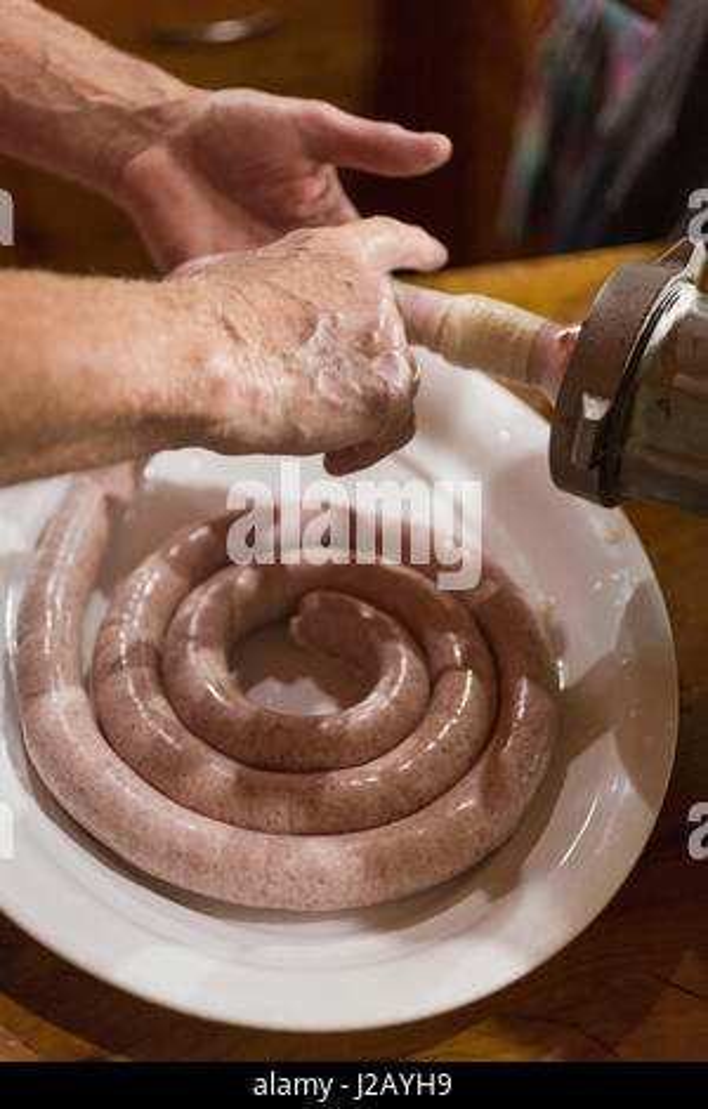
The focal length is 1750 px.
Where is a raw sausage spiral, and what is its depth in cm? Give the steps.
Position in the image: (258, 760)
Edges: (17, 657), (541, 775)
Size in the image = sqrt((541 - 17)^2 + (775 - 657)^2) = 537 px
Real size: about 23.0 cm
Distance from the camera = focal length * real size / size in the image = 1750 * 23.0 / 537 = 75.0 cm
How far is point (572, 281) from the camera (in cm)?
101.5
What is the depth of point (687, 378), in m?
0.672
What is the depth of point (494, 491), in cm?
88.3
